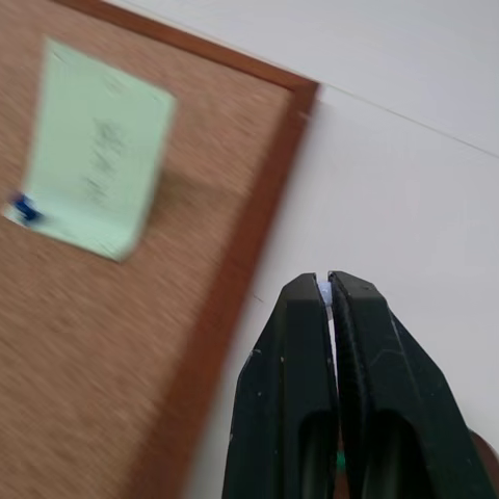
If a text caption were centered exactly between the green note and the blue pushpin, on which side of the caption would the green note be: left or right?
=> right
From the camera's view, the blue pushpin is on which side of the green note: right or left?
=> left
